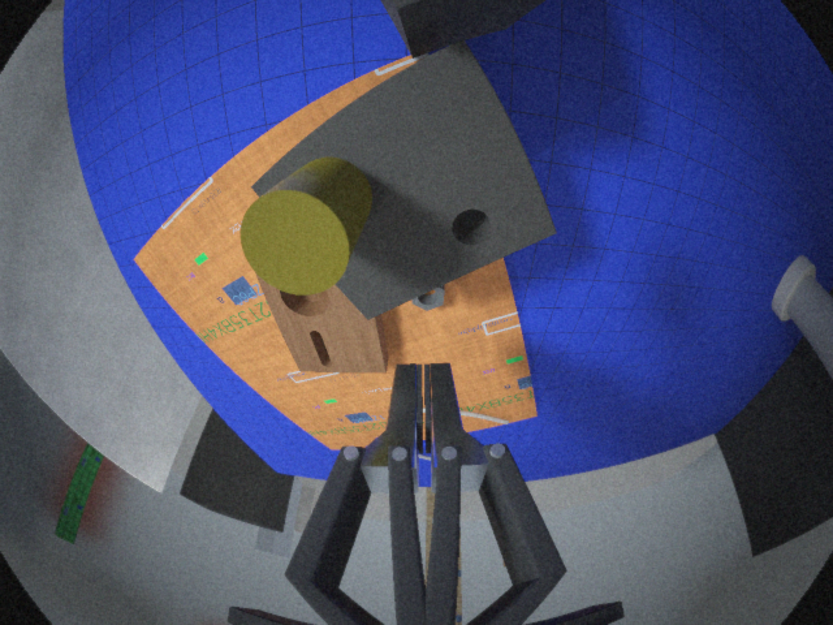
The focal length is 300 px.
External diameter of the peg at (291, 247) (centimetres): 2.6 cm
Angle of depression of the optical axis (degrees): 49 deg
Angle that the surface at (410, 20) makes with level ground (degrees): 90 deg
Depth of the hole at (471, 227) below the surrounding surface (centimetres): 1.0 cm
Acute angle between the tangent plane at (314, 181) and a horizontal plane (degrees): 90 deg
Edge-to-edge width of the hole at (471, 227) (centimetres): 1.2 cm
